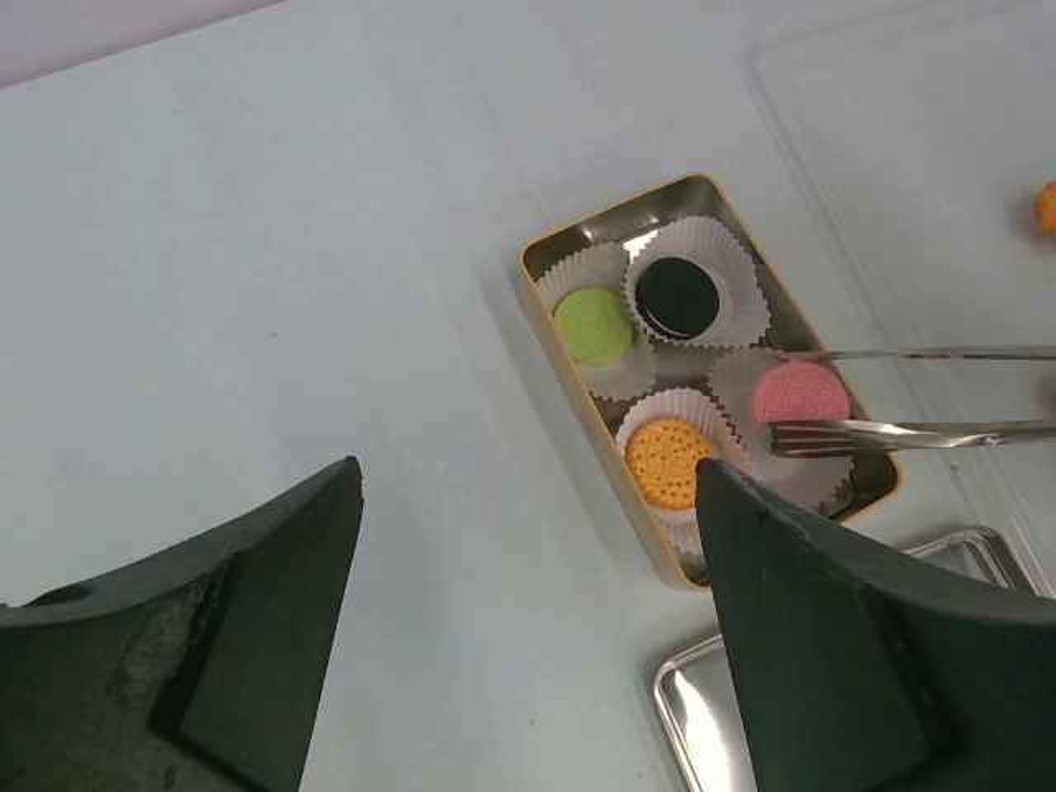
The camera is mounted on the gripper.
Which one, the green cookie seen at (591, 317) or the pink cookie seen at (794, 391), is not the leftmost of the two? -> The pink cookie.
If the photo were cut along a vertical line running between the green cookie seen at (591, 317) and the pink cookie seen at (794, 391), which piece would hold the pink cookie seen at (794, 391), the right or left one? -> Right.
